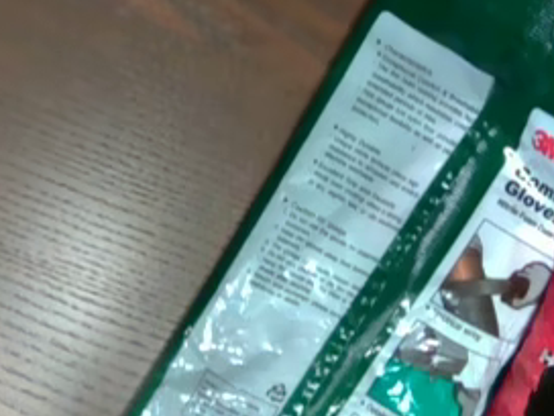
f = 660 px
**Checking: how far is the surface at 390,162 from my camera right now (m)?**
0.253m

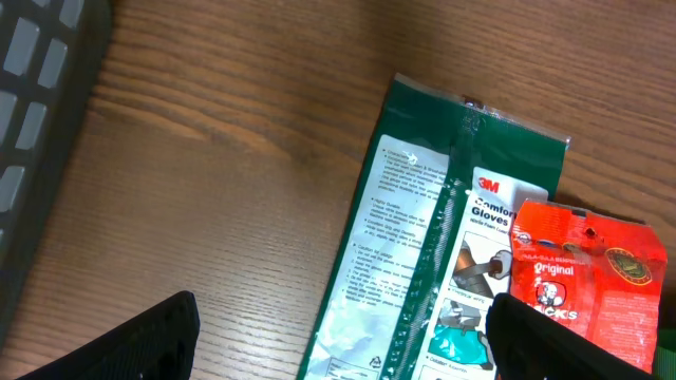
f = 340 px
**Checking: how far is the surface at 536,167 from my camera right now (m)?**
0.251m

